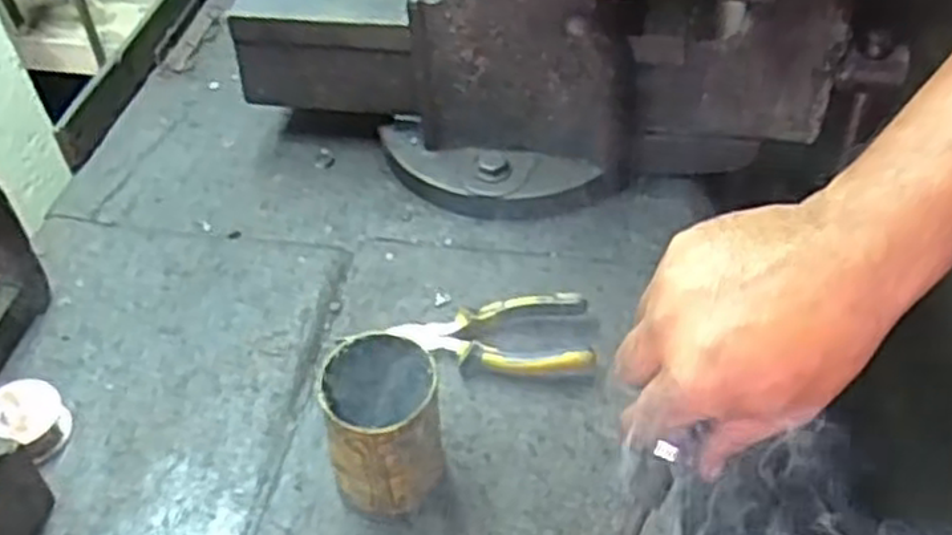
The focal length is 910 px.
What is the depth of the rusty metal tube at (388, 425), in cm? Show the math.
Edges: (373, 332), (389, 519)
True span ~ 12.4 cm
Span in the image = sqrt((389 - 373)**2 + (519 - 332)**2) = 188 px
Depth = focal length * true span / span in the image = 910 * 12.4 / 188 = 60.0 cm
